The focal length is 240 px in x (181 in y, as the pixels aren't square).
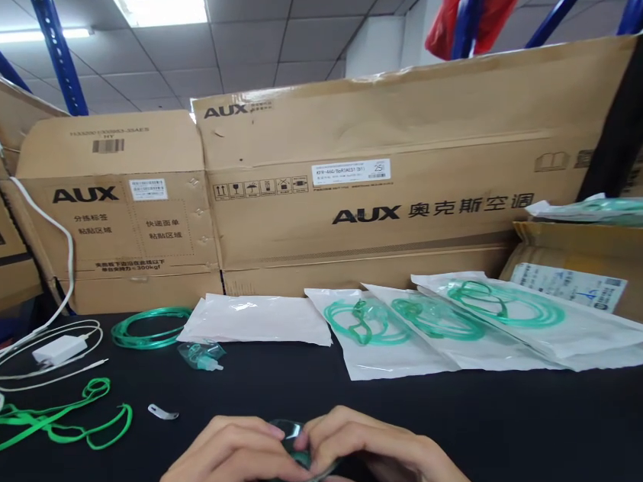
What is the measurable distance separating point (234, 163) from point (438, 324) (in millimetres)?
517

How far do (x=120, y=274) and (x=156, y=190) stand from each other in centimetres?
25.2

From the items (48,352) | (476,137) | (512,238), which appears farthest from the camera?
(512,238)

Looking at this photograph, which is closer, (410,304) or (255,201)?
(255,201)

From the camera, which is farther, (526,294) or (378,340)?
(526,294)

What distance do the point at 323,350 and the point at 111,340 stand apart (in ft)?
1.191

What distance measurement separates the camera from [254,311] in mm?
447

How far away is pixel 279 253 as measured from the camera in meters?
0.492

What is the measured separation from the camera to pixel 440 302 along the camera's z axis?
0.529 m

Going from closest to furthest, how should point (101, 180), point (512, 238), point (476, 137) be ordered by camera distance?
point (101, 180), point (476, 137), point (512, 238)

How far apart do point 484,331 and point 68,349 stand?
0.674 metres

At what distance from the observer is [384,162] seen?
0.509 meters

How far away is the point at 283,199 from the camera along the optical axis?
0.467m

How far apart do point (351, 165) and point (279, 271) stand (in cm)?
30.2

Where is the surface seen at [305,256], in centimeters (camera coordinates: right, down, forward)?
(-3.7, 4.1, 50.9)

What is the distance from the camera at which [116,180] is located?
0.372m

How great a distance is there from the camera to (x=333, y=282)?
547mm

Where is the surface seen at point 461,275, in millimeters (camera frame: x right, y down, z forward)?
(287, 103, 620)

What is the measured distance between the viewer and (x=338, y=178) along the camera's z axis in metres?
0.487

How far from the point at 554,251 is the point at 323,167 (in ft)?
1.457

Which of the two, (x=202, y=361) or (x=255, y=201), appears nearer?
(x=202, y=361)

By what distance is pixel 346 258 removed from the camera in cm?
53.7

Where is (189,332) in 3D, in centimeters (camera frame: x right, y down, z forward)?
(-22.0, 20.6, 35.2)
